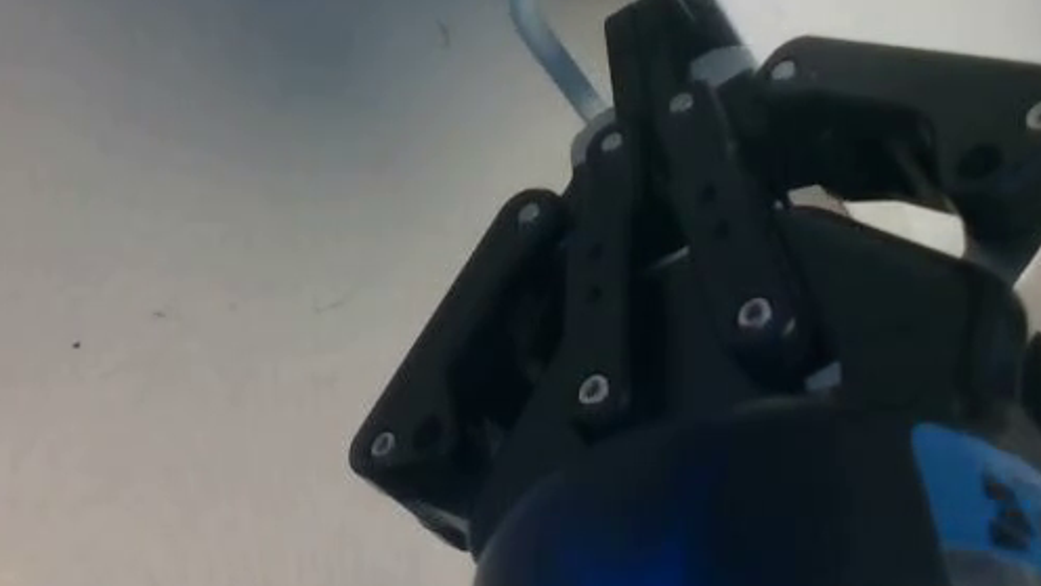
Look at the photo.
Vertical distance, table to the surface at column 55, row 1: 0.0 cm
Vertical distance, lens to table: 49.0 cm
